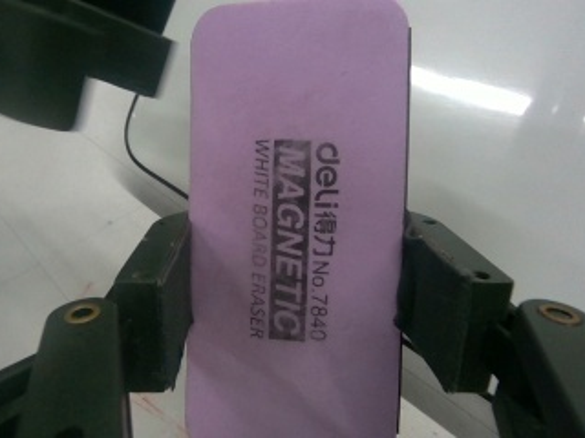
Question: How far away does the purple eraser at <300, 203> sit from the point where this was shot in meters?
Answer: 0.082 meters.

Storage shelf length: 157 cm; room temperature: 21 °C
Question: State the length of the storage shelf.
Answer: The storage shelf is 157 cm long.

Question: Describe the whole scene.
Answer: A purple rectangular whiteboard eraser with dark printed text is held between two dark gripper jaws. Behind it are a shiny white surface and a pale tiled floor, with a thin black cable to the left. Another dark, blurry part juts in at the top left.

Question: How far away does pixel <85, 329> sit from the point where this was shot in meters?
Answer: 0.059 meters.

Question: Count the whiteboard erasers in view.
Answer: One

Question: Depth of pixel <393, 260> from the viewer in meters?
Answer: 0.084 meters.

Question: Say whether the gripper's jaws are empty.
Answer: No, they aren't.

